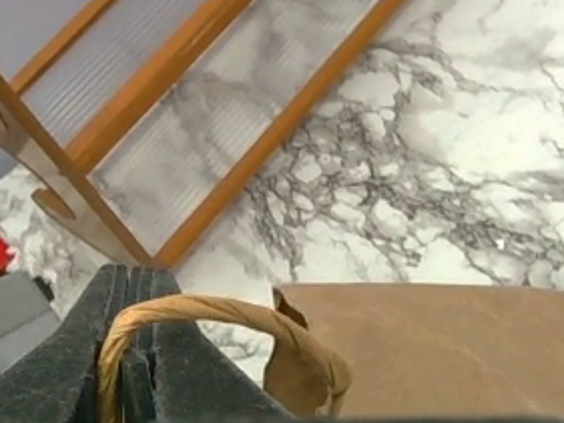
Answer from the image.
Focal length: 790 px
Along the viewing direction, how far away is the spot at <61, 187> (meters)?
Around 0.567 meters.
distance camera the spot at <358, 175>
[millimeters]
Around 639 millimeters.
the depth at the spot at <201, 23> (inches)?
Around 22.6 inches.
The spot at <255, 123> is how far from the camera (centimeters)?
Around 72.0 centimeters.
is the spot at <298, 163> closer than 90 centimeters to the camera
Yes.
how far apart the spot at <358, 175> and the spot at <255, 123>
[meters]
Around 0.127 meters.
